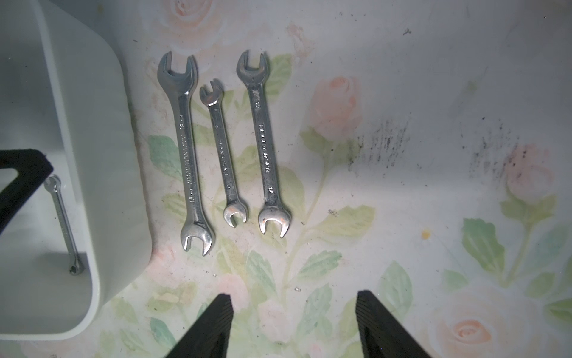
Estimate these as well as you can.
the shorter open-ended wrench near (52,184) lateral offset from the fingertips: left: 0.243 m
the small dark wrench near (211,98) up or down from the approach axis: up
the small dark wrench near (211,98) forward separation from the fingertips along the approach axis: 0.128 m
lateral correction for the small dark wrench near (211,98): left
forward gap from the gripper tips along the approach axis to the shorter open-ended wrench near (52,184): 0.119 m
